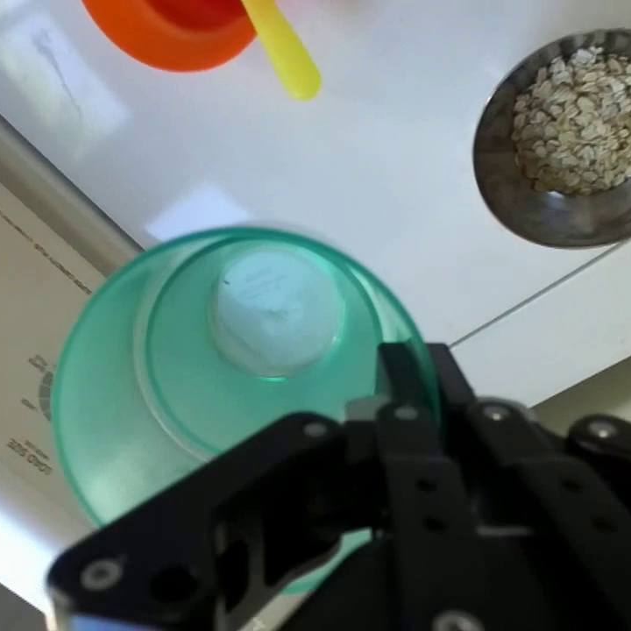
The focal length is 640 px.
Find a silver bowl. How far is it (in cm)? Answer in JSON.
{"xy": [555, 220], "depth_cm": 39.4}
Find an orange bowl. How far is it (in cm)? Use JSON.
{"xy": [180, 36], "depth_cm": 40.5}
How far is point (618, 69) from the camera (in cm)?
36.1
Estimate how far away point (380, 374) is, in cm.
15.5
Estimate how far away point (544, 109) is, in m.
0.382
